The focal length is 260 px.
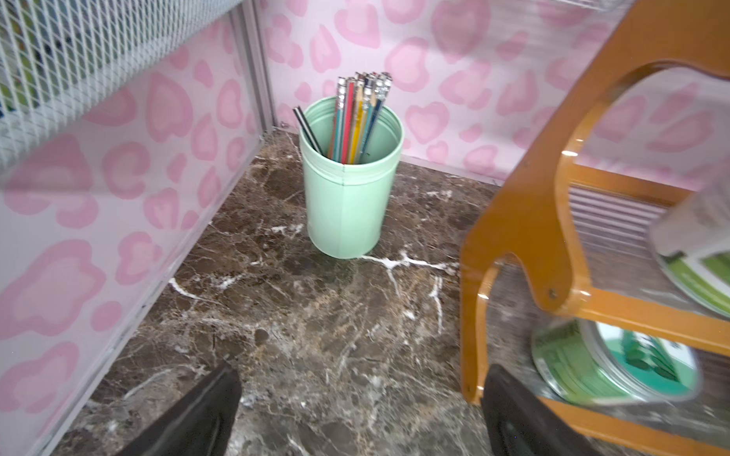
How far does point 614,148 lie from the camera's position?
1.309ft

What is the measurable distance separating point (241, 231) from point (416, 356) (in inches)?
10.62

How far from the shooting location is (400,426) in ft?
0.85

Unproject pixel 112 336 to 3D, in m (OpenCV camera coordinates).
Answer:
(-0.271, 0.109, 0.275)

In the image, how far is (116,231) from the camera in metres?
0.29

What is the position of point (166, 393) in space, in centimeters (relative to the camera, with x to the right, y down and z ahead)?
(-19.3, 15.1, 25.1)

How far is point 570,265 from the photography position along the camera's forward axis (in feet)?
0.56

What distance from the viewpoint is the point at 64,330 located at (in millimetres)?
261

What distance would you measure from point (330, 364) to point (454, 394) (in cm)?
13.5

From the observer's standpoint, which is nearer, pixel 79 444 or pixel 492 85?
pixel 79 444

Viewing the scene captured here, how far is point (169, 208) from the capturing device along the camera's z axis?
350 mm

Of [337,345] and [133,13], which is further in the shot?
[337,345]

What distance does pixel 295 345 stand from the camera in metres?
0.29

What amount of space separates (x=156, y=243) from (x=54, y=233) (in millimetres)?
111

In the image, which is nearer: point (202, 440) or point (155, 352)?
point (202, 440)

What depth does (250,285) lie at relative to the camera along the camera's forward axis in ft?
1.05

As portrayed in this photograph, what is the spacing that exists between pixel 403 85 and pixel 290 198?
239 millimetres
